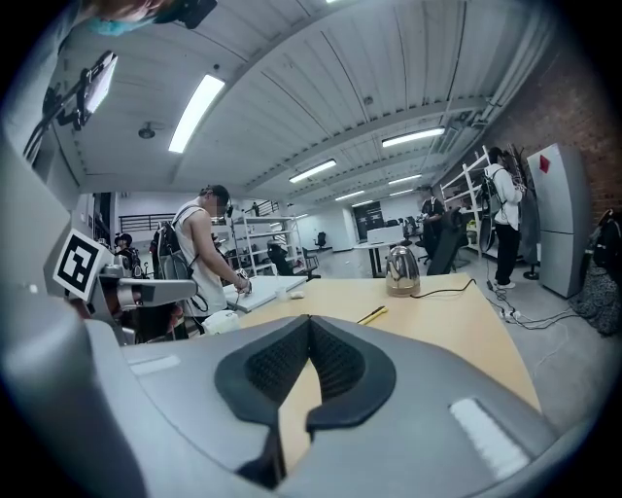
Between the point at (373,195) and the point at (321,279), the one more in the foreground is the point at (321,279).
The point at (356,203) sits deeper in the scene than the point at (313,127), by 3.04 meters.
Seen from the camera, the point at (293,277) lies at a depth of 1.28 meters.
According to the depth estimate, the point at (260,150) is 2.39 meters from the camera.
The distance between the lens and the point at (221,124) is 1.50 meters.
